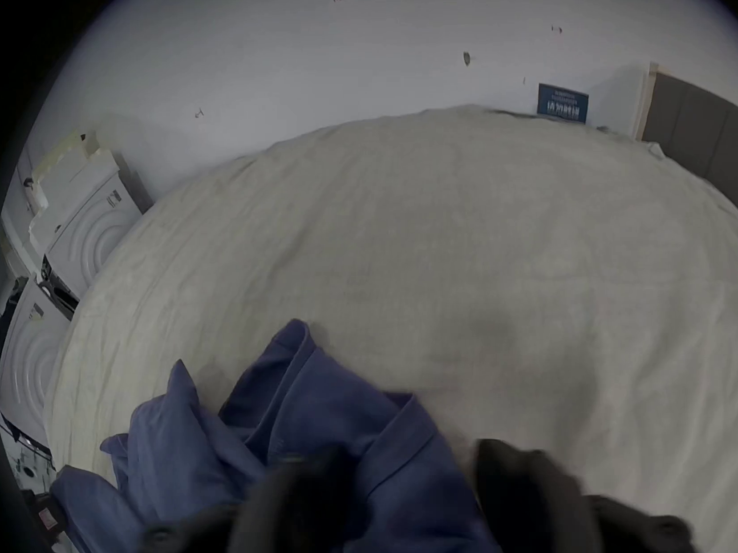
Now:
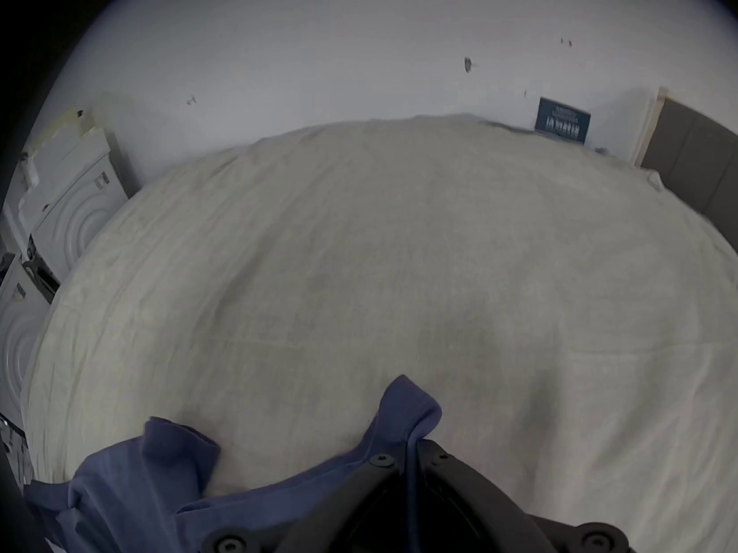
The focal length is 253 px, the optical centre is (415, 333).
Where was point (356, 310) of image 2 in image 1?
[408, 258]
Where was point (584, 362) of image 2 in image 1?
[612, 291]
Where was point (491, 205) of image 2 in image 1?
[510, 175]
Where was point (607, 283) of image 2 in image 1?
[621, 231]
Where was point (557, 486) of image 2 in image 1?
[611, 395]
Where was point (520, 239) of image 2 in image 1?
[540, 199]
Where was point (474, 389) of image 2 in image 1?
[524, 311]
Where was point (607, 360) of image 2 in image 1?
[632, 290]
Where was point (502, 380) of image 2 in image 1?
[546, 303]
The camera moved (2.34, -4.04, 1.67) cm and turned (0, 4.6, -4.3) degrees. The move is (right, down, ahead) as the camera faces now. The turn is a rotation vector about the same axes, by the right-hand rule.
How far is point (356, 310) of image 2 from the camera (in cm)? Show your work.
Same point in image 1: (408, 258)
Lens distortion: small
Without the rotation = (408, 258) rotated by (0, -4.6, 4.3) degrees = (393, 257)
Shift in y = 257 - 310 = -53 px
Pixels from centre = 257 - 333 = -76 px
Depth = (focal length · move down - pixels from centre · move ahead) / shift = (253 · (-4.04) - (-76) · 1.67) / (-53) = (-1022.12 - (-126.92)) / (-53) = -895.2 / (-53) = 16.9 cm
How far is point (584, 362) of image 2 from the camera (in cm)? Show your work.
Same point in image 1: (612, 291)
Lens distortion: too large to triangulate
Depth ≈ 14.4 cm
